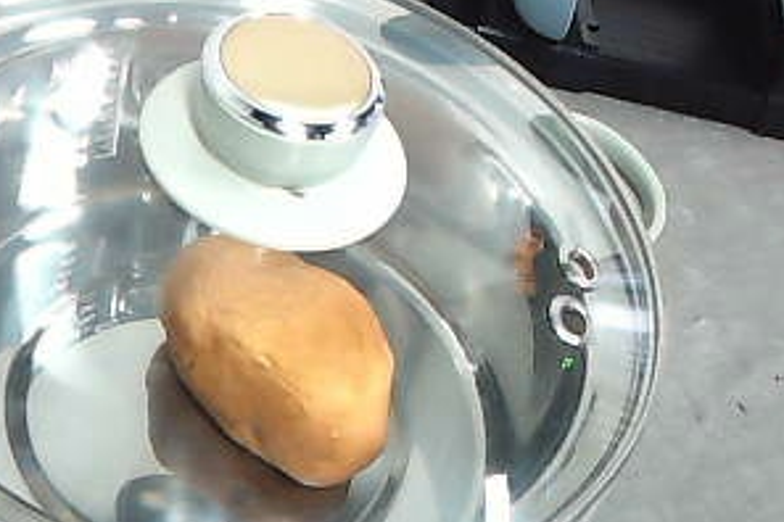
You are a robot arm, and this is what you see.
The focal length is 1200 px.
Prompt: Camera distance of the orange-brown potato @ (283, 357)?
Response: Close to 0.363 m.

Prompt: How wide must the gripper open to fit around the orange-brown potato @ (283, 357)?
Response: 0.086 m or so.

